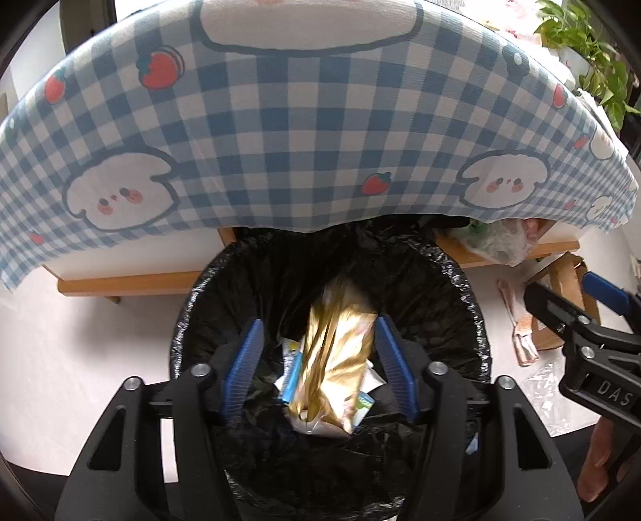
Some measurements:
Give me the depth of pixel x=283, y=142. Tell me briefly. Pixel x=283, y=142 is at a depth of 5.2 inches.
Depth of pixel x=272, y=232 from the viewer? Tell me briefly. By my estimate, pixel x=272, y=232 is 8.9 inches from the camera.
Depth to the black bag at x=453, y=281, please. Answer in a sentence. The distance between the lens and the black bag at x=453, y=281 is 8.4 inches.
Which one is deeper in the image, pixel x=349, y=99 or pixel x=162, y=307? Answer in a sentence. Between pixel x=349, y=99 and pixel x=162, y=307, the one that lies farther from the camera is pixel x=162, y=307.
